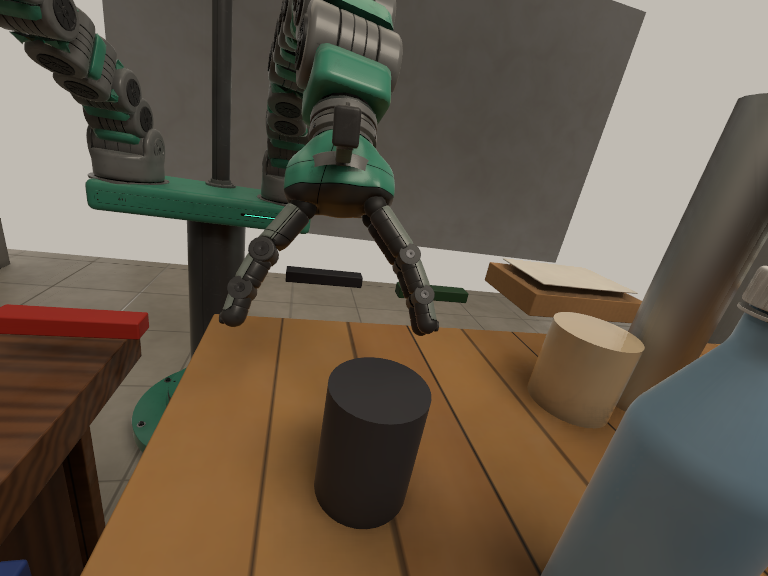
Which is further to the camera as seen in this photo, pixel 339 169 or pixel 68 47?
pixel 68 47

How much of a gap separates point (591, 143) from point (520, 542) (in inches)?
209.75

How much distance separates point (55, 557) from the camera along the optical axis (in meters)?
0.48

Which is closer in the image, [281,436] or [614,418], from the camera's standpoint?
[281,436]

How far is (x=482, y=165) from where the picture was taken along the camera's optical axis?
4.32m

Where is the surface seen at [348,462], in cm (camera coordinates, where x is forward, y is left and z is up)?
(22.0, 2.2, -10.8)

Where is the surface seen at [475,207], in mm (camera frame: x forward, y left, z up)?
(4510, -1161, 1022)

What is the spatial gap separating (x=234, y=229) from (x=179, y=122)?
10.676 feet

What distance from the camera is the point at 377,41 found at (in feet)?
1.02

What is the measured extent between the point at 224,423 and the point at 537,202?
501.0 cm

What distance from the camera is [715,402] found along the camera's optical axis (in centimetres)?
13.8

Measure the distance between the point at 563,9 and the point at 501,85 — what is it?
0.96 metres

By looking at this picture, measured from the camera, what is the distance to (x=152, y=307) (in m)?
2.04

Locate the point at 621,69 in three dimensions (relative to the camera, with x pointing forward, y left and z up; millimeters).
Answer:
(4207, -2811, 2586)

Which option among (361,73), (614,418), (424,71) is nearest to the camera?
(361,73)

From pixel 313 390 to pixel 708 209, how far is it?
0.43 meters

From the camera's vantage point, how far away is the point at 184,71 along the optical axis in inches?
133.31

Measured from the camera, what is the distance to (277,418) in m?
0.32

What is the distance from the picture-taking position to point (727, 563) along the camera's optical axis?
0.14 m

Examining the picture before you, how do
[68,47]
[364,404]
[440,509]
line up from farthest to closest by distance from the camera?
[68,47], [440,509], [364,404]

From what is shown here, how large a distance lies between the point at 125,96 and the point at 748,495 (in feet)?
3.73

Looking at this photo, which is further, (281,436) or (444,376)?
(444,376)

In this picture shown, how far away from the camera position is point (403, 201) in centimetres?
429.5
